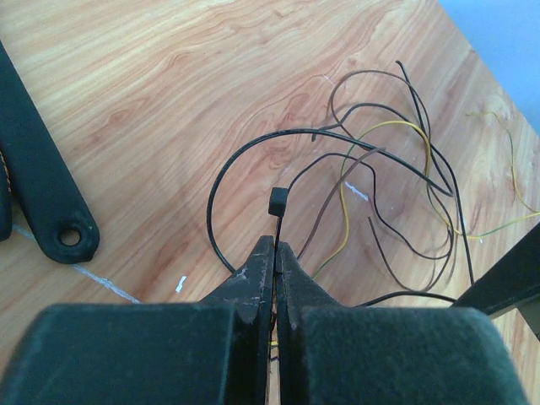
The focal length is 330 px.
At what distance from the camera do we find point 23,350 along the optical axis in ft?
0.103

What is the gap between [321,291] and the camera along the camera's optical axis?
0.088m

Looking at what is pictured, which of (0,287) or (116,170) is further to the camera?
(116,170)

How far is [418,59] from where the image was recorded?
0.384 metres

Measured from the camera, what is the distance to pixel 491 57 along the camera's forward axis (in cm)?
52.5

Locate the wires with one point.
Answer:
(375, 179)

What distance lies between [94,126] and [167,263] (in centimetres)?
8.4

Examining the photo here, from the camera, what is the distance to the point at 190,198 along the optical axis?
194mm

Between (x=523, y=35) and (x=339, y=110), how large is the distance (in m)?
0.416

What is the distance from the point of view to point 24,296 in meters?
0.142

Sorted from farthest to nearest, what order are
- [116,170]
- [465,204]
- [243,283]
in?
1. [465,204]
2. [116,170]
3. [243,283]

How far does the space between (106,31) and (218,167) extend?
0.106m

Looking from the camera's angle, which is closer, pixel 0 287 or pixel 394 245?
pixel 0 287

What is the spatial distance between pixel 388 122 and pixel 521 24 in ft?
1.176

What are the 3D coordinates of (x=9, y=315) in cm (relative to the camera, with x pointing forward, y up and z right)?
(13.8, -4.6, -11.3)

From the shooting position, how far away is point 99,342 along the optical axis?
0.104 ft

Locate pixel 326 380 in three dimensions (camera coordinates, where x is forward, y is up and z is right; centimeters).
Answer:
(3.0, -1.6, 0.5)

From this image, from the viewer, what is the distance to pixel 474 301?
0.515 ft

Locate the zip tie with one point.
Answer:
[277, 202]
